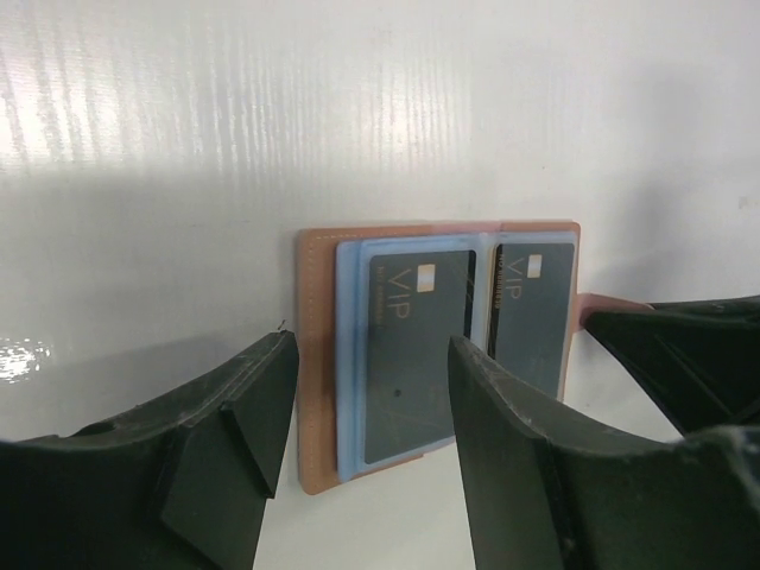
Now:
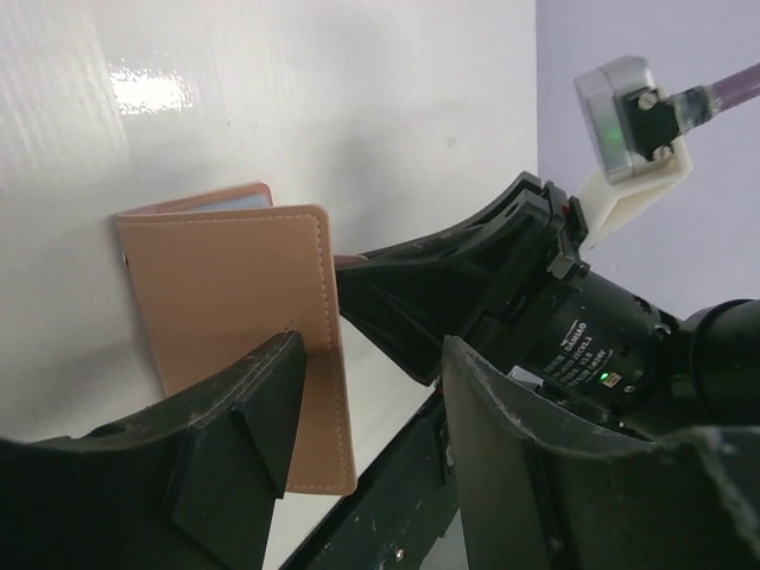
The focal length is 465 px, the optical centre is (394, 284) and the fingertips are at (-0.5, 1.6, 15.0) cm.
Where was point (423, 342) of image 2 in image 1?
[704, 403]
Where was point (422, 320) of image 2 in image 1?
[708, 380]
